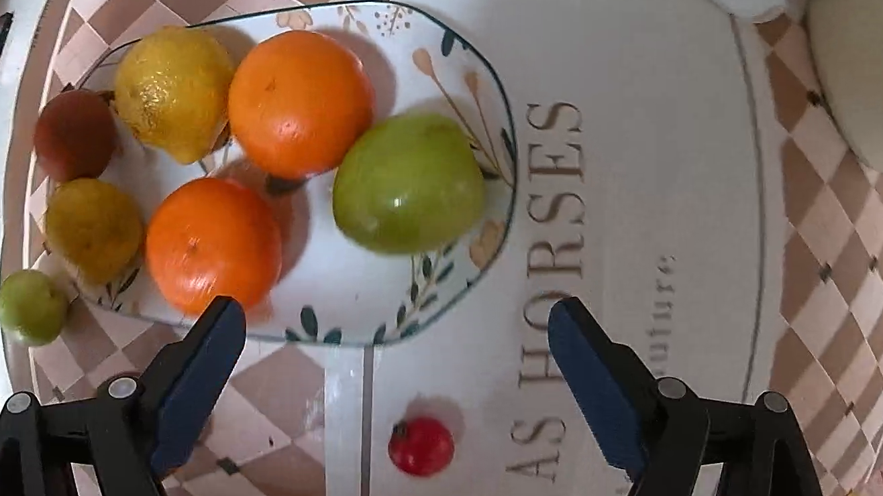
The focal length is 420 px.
- Which is the shorter object by length in real life, the green fruit at (410, 181) or the small red fruit at (422, 445)?
- the small red fruit
- To get the yellow fruit at (172, 82) over to the green fruit at (410, 181), would it have to go right or left in the image?
- right
- vertically in the picture, does the small red fruit at (422, 445) go down or up to reach the green fruit at (410, 181)?
- up
- To reach the yellow fruit at (172, 82), which vertical direction in the picture must the small red fruit at (422, 445) travel?
- up
- Going by the image alone, is the yellow fruit at (172, 82) on the right or the left of the small red fruit at (422, 445)?
- left
